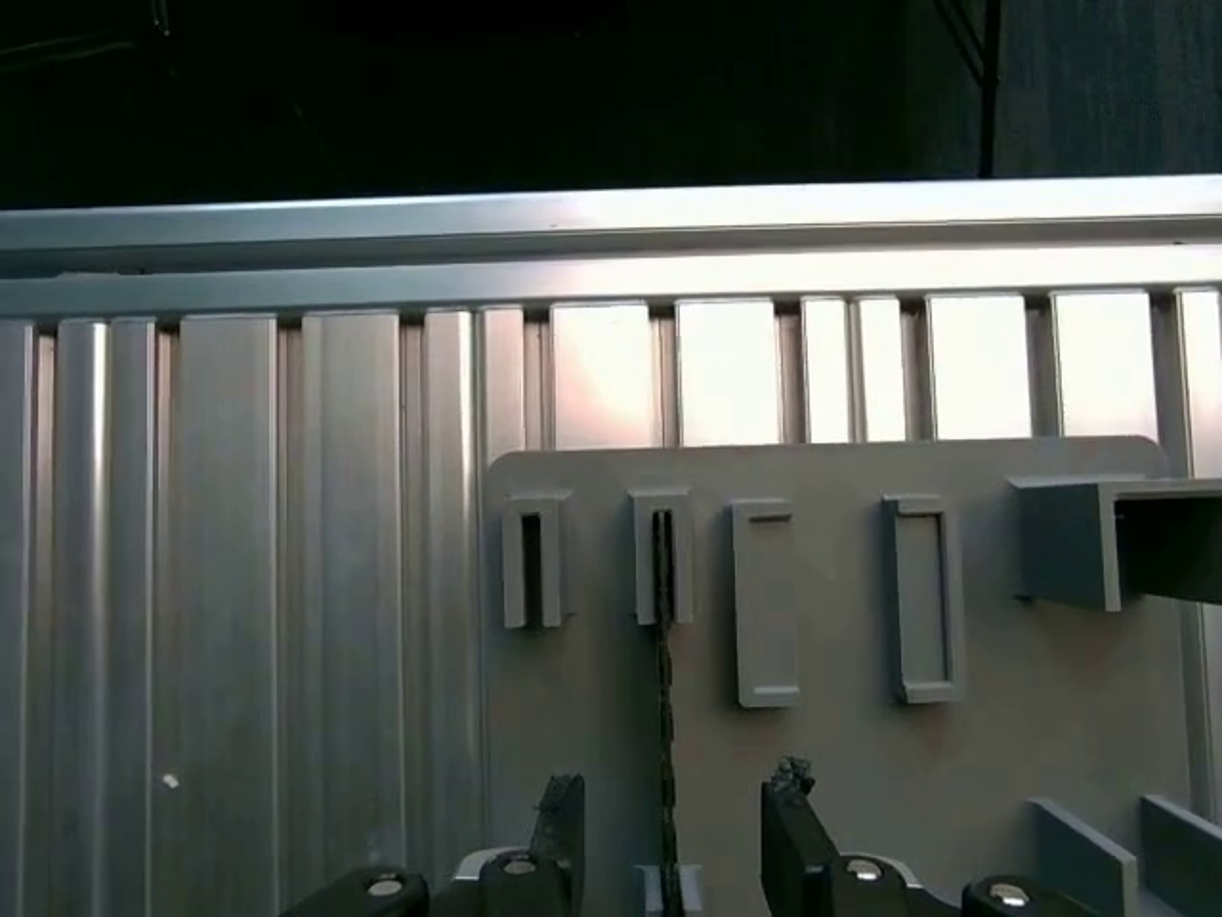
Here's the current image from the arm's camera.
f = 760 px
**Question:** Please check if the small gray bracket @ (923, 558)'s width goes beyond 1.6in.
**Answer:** no

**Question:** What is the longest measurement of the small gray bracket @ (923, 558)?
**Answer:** around 2in

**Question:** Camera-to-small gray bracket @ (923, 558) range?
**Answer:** around 9in

